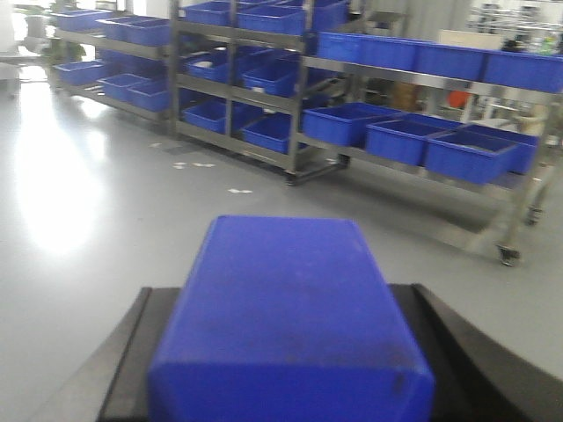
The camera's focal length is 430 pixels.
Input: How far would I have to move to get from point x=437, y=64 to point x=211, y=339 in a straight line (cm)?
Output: 218.1 centimeters
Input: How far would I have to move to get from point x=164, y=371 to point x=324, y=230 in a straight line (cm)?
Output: 5.9 centimeters
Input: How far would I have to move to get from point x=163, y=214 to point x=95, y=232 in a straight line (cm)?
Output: 36.7 centimeters
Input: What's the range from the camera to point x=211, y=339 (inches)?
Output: 2.9 inches
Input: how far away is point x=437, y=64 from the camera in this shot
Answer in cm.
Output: 203.0 centimeters
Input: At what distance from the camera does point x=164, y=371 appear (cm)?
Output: 6.8 centimeters
